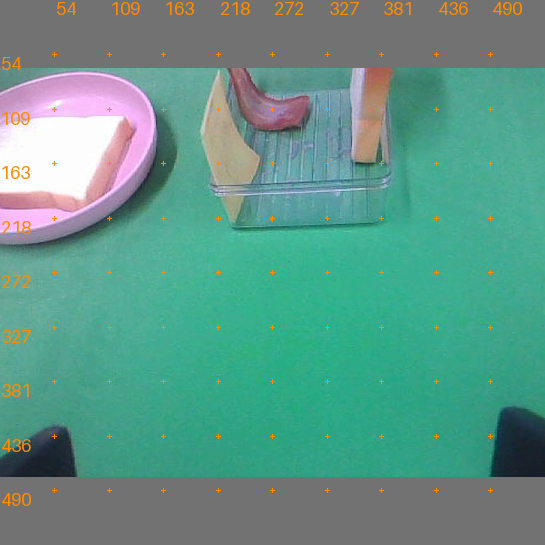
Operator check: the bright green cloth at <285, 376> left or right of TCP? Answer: Right.
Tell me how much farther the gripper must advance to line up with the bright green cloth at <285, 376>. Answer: 23 cm.
